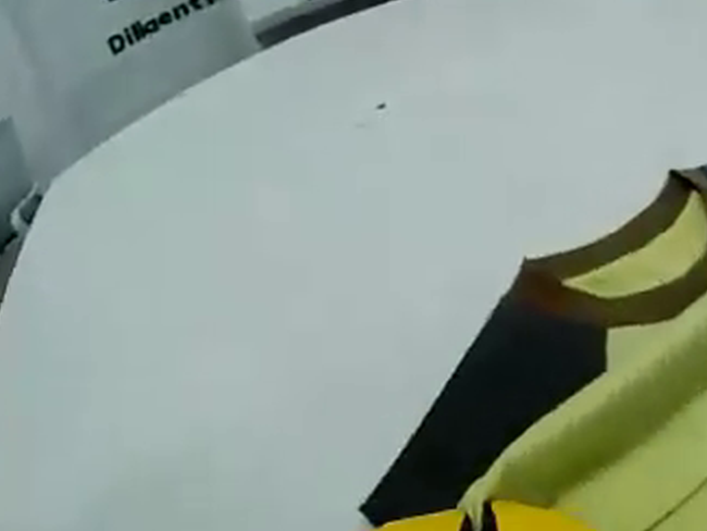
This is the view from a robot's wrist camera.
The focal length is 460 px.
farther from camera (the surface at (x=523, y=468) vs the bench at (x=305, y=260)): the bench at (x=305, y=260)
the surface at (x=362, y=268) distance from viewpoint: 252 mm
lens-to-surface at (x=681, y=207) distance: 200 mm
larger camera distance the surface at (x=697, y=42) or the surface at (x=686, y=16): the surface at (x=686, y=16)
